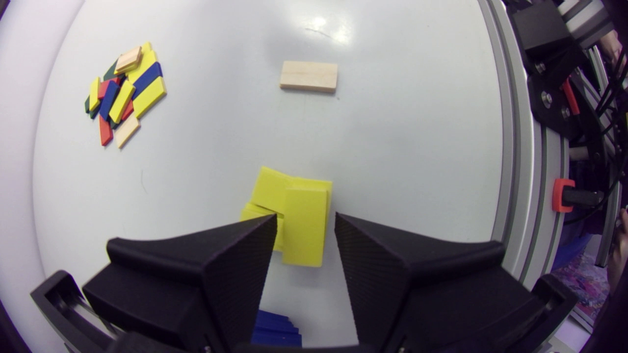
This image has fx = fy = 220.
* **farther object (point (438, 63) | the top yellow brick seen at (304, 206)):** point (438, 63)
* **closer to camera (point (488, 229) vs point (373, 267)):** point (373, 267)
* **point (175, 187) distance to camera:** 16 cm
